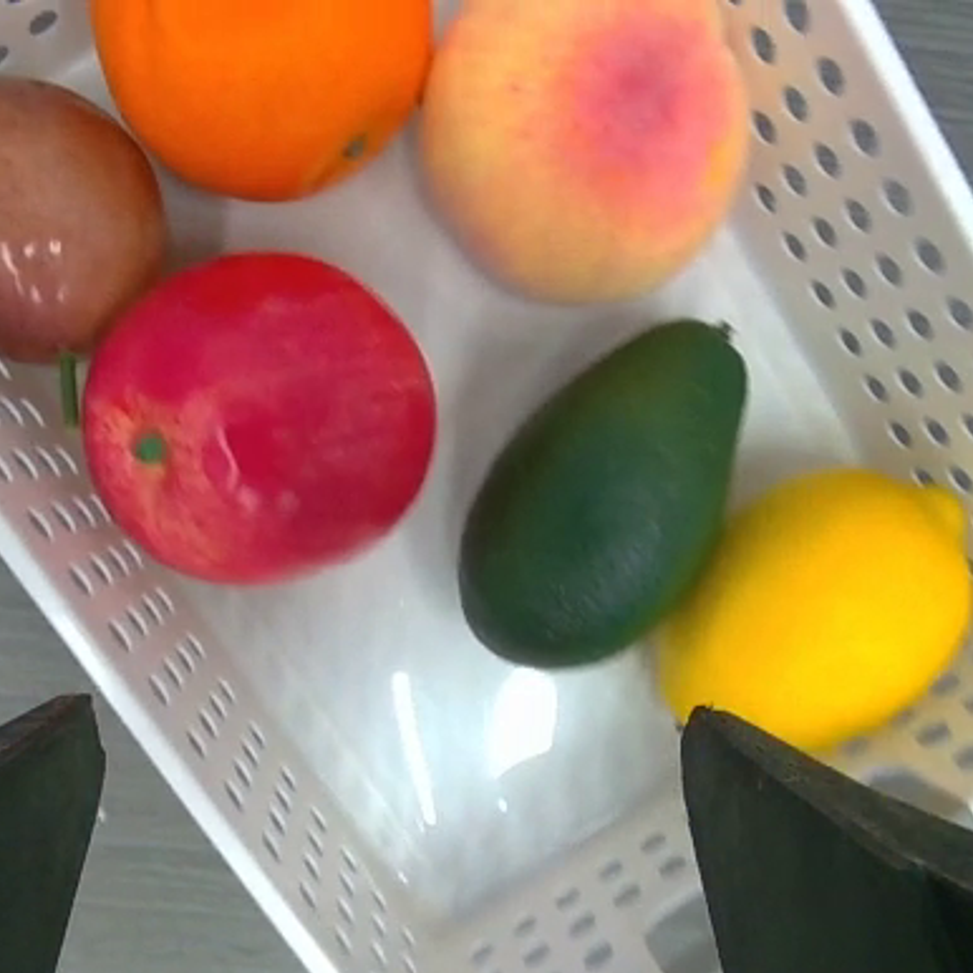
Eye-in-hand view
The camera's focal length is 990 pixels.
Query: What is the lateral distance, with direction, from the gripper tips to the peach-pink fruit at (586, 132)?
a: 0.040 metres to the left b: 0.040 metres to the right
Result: b
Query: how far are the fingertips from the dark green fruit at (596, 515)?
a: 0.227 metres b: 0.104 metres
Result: b
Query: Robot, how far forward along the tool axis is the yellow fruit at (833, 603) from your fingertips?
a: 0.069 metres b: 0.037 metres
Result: a
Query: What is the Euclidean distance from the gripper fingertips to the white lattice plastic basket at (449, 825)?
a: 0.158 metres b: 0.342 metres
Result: a
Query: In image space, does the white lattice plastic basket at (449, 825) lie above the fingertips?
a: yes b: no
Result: b
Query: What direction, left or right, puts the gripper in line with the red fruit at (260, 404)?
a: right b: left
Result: b
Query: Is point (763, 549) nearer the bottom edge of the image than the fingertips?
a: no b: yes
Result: a
